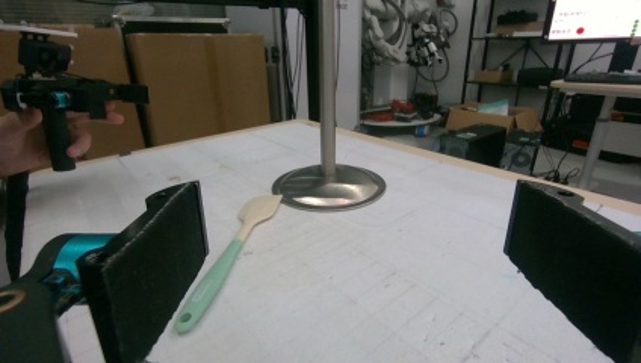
Input: The spatula at (227, 253) and the stand at (327, 114): which one is nearer to the camera?
Output: The spatula.
Input: Camera-to-surface at (466, 186) range? I need it in cm.
Output: ~42.0 centimeters.
Input: Which is nearer to the camera, would you say: the surface at (349, 210) or the surface at (392, 265)?
Output: The surface at (392, 265).
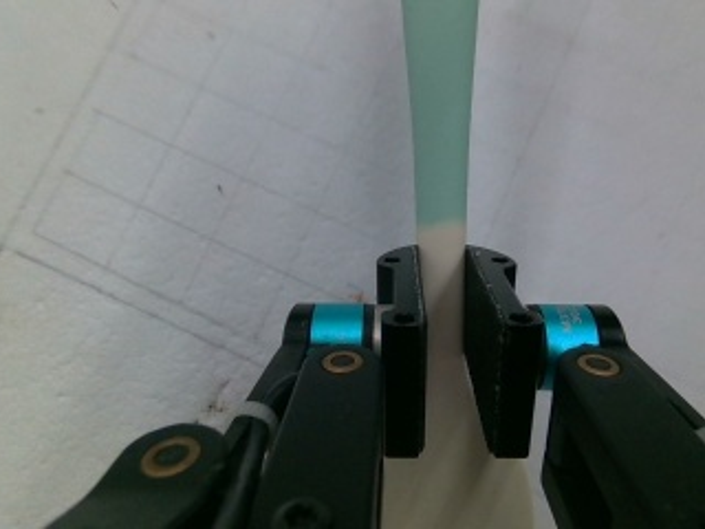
Input: The spatula at (441, 122) and the surface at (25, 84): which one is nearer to the camera?
Output: The spatula at (441, 122).
Input: Camera-to-surface at (642, 124) range? I need it in cm.
Output: ~13.3 centimeters.
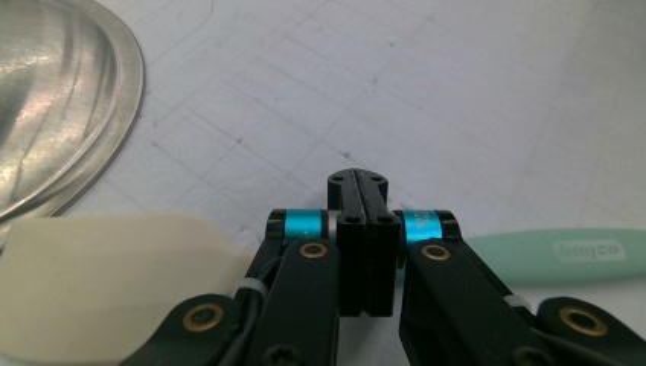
Input: The surface at (47, 28) and the mint spatula handle at (566, 253): which one is nearer to the camera?
Output: The mint spatula handle at (566, 253).
Input: Camera-to-surface at (538, 101) range? I need it in cm.
Output: ~14.7 centimeters.
